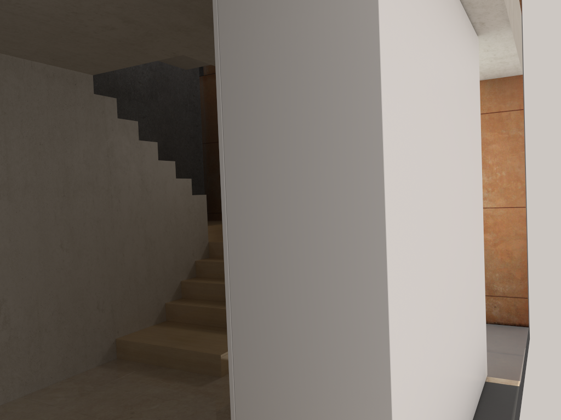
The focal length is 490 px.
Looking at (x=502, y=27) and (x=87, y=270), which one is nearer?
(x=502, y=27)

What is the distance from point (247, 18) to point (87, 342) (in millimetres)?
3349

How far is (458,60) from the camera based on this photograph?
2.69 m

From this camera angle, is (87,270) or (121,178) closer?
(87,270)

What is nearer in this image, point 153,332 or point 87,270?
point 87,270

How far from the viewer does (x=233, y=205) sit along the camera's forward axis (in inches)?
67.6

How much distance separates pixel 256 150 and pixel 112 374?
3.05 meters

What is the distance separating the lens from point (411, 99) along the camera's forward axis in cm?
176

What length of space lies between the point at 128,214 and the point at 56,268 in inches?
34.0

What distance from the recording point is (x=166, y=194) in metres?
4.95

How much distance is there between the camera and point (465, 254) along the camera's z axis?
2783mm

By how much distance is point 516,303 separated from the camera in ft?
16.2

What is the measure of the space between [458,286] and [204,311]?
108 inches

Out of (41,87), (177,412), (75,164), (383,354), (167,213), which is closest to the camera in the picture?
(383,354)

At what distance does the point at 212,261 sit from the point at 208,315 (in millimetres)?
729

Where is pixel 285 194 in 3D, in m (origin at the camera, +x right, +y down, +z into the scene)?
(0.02, -0.05, 1.62)

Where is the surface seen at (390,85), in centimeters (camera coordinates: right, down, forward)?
(34, -39, 152)

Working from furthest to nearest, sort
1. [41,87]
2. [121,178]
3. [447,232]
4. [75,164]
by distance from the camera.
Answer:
[121,178]
[75,164]
[41,87]
[447,232]

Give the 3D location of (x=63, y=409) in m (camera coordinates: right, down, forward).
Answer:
(-1.48, 1.36, 3.32)

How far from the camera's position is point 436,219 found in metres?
2.09

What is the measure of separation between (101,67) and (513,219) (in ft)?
13.5

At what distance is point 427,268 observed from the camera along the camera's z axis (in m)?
1.92

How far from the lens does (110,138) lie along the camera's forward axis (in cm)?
433
